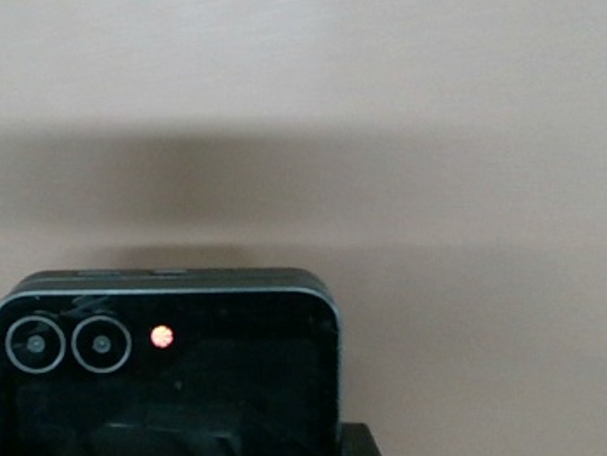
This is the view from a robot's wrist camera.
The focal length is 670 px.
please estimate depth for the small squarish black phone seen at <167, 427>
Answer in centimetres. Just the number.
13.3
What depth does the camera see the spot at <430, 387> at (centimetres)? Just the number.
22.1
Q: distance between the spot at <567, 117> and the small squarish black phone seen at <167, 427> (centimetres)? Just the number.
14.5
